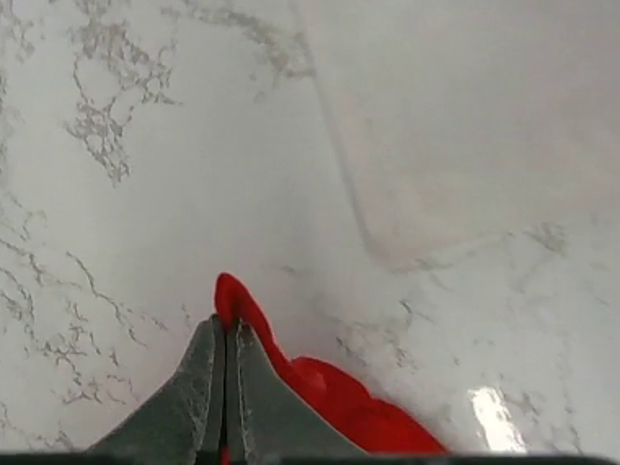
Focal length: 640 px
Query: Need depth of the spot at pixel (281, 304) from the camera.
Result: Approximately 32.0 centimetres.
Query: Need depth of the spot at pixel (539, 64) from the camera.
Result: Approximately 29.7 centimetres.
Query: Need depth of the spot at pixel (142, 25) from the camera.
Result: Approximately 34.3 centimetres.
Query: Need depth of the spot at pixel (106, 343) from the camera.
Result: Approximately 33.0 centimetres.
